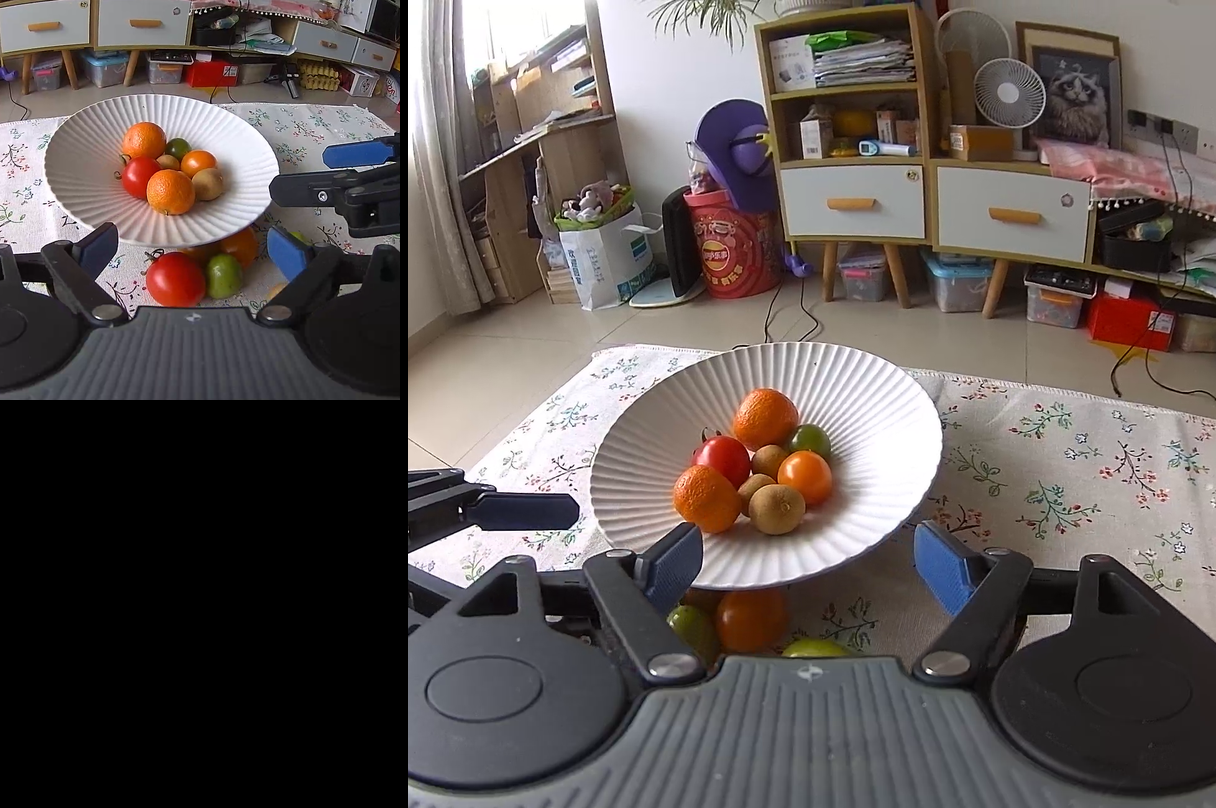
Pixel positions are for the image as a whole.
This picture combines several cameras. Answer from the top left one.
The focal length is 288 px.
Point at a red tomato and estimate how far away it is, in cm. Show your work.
Location: (140, 175)
Edge pixels: (129, 194), (148, 157)
Apparent span = √((148 − 129)² + (194 − 157)²) = 42 px
Real span ≈ 3.4 cm
Distance from the camera = focal length × real span / apparent span = 288 × 3.4 / 42 = 23.3 cm
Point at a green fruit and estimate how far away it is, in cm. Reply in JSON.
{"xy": [224, 275], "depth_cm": 17.4}
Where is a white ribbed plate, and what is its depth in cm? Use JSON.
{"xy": [79, 169], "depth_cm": 22.9}
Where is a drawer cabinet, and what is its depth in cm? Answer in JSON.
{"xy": [94, 21], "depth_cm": 90.6}
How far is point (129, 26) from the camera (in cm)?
96.4
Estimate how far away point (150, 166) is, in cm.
23.0
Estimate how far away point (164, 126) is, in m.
0.31
